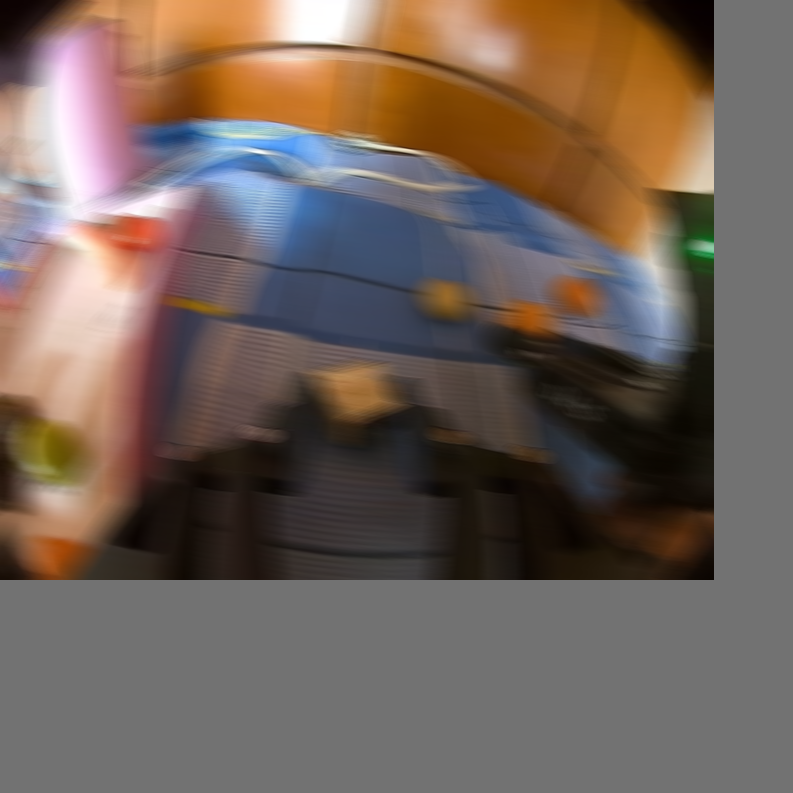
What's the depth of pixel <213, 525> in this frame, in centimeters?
7.5
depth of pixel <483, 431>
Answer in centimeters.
12.4
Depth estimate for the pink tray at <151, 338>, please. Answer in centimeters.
10.6
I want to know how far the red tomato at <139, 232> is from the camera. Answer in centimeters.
14.9
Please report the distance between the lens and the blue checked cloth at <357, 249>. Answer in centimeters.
19.4
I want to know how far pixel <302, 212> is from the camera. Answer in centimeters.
20.4
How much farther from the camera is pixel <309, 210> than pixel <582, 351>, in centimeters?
7.5
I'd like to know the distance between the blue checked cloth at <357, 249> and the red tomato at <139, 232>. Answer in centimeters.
16.6
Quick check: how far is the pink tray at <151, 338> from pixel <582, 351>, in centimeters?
24.7
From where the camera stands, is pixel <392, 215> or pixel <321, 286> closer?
pixel <321, 286>
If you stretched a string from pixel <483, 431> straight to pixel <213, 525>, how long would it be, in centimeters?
13.7
